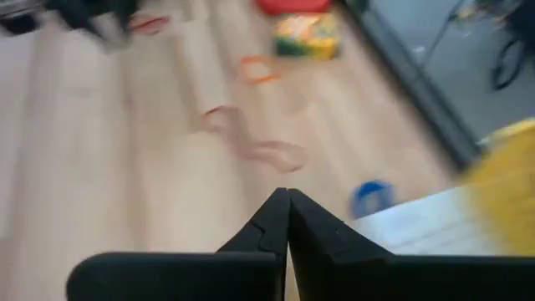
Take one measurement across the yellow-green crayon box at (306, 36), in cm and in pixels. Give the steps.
Actual size ~ 10.5 cm
Endpoints: (274, 36), (339, 36)
Size in the image = 339 - 274 = 65 px
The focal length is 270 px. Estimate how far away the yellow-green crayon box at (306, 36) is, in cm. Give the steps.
Distance from the camera = focal length * actual size / size in the image = 270 * 10.5 / 65 = 43.6 cm
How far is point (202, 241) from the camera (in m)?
0.291
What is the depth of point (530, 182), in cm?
13.2
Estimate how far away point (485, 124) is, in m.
1.469
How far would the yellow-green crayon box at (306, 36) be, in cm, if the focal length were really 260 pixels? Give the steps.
Distance from the camera = focal length * actual size / size in the image = 260 * 10.5 / 65 = 42.0 cm
